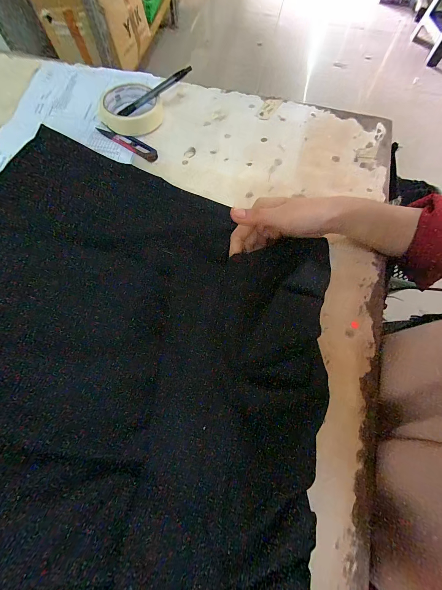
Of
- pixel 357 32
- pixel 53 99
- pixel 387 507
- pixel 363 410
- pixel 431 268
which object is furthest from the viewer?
pixel 357 32

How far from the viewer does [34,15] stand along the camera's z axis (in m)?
1.10

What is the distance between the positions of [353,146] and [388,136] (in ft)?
0.23

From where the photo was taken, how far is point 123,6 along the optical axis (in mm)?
1192

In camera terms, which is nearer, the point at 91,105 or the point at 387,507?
the point at 387,507

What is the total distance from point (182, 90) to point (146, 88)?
0.195 feet

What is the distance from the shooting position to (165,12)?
164.1 centimetres

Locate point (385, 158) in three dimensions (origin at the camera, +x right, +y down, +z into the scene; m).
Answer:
(0.251, -0.207, 0.397)

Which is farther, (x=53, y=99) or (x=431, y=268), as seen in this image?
(x=53, y=99)

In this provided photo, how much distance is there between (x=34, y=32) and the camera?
3.765ft

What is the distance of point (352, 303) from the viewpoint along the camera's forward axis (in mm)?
321

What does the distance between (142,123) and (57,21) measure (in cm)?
130.0

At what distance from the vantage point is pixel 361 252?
342 mm

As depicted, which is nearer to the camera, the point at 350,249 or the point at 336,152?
the point at 350,249

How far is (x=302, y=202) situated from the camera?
0.915ft

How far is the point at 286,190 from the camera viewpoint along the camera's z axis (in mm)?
375

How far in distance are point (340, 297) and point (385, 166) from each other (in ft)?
0.75

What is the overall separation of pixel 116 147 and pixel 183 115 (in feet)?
0.39

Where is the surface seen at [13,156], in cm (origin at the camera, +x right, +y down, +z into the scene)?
(-30.1, -20.0, 37.8)

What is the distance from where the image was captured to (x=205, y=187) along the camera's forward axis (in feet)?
1.22

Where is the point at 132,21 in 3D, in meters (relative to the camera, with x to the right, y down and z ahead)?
(-0.425, -1.313, 1.255)

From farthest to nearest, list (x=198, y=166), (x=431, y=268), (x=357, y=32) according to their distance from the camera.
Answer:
(x=357, y=32) → (x=198, y=166) → (x=431, y=268)

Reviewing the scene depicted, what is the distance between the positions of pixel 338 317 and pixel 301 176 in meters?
0.21
